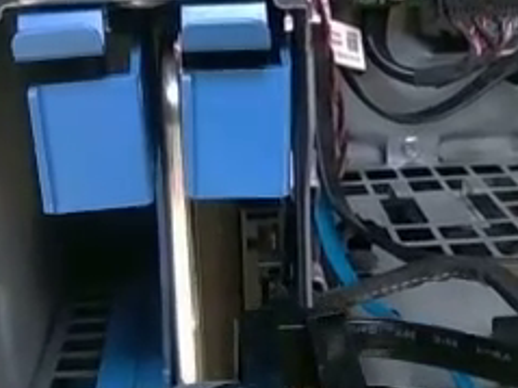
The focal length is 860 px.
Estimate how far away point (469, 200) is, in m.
0.29
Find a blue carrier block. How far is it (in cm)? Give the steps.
Location: (96, 165)
Opposite edges: (72, 10), (93, 210)
Apparent size = √((93 - 72)² + (210 - 10)²) = 201 px
Physical size ≈ 4.0 cm
Distance from the camera = focal length · physical size / apparent size = 860 · 4.0 / 201 = 17.1 cm
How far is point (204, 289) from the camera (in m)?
0.18
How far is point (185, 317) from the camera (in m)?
0.19
